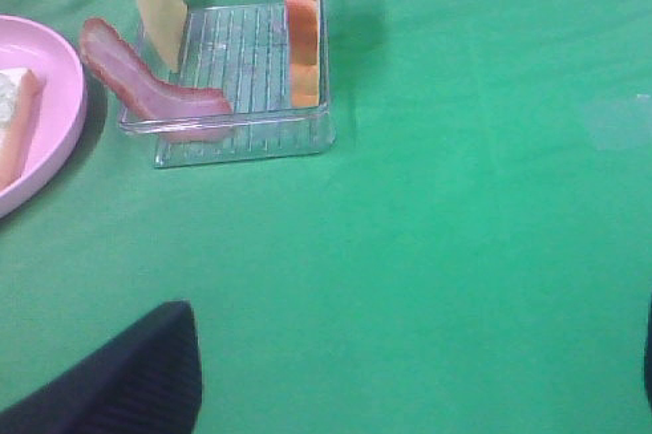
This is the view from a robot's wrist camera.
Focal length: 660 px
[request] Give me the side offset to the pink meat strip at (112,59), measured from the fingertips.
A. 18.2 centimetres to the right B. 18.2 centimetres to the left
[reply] B
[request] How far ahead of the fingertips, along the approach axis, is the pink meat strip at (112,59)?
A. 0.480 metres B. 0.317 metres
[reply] B
